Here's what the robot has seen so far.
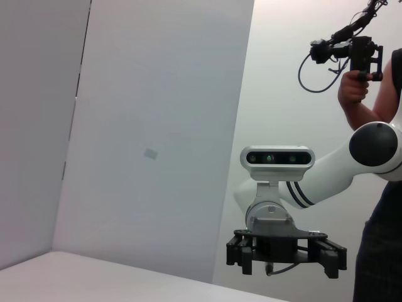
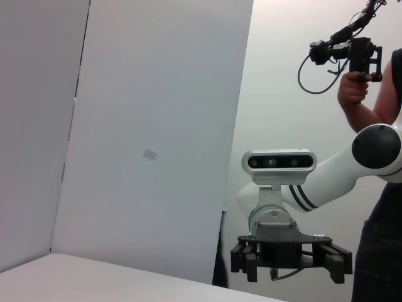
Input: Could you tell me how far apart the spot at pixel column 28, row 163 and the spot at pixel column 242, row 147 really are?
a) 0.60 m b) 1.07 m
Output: b
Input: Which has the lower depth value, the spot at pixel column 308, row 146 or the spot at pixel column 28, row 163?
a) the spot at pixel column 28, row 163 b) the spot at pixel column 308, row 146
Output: a
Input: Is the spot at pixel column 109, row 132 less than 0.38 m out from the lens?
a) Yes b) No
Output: b
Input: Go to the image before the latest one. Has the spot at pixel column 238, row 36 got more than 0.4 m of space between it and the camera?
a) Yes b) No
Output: a
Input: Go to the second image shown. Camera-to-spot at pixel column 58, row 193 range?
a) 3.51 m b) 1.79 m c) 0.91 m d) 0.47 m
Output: c
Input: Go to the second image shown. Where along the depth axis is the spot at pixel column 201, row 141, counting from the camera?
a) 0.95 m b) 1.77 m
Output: a
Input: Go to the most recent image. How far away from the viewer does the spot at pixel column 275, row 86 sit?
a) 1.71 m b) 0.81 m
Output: a
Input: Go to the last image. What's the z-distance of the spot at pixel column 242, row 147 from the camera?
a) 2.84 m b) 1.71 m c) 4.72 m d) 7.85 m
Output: b
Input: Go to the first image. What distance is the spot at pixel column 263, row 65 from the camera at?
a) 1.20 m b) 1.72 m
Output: b
